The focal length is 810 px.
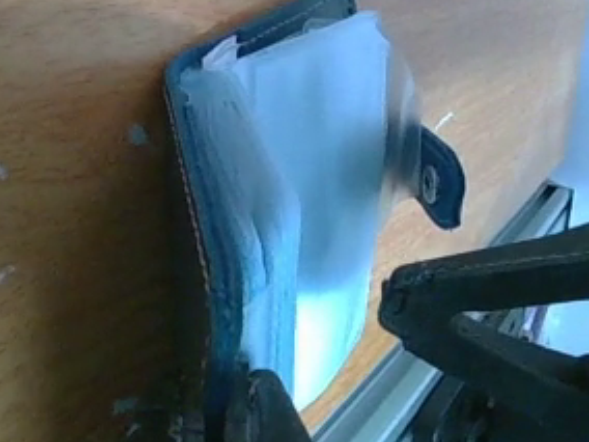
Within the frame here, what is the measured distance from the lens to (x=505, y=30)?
0.388m

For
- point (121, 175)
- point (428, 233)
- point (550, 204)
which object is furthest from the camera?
point (550, 204)

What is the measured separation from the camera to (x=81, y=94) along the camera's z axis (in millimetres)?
128

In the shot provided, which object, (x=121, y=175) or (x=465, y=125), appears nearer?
(x=121, y=175)

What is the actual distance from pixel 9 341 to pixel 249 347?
0.147 feet

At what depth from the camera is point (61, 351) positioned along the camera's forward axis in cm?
13.9

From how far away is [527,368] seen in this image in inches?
7.41

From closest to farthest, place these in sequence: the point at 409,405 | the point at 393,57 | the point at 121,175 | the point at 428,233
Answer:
the point at 121,175, the point at 393,57, the point at 428,233, the point at 409,405

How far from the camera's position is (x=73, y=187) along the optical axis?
5.18 inches

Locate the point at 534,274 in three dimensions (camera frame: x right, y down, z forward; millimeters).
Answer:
(47, 10, 170)

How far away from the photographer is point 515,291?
173mm

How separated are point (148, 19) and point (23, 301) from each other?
0.173 ft

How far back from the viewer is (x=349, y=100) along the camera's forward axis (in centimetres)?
19.0

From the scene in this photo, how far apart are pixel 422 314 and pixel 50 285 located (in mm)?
80

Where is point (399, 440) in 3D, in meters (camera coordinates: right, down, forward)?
(0.043, 0.092, 0.363)

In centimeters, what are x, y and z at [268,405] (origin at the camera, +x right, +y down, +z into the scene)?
(-0.3, 1.8, 8.5)

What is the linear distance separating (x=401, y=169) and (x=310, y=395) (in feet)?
0.203

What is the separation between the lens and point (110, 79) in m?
0.134

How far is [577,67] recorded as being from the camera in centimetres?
63.7

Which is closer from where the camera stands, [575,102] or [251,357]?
[251,357]

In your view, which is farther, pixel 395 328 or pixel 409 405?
pixel 409 405

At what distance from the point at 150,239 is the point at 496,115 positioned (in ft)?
0.956
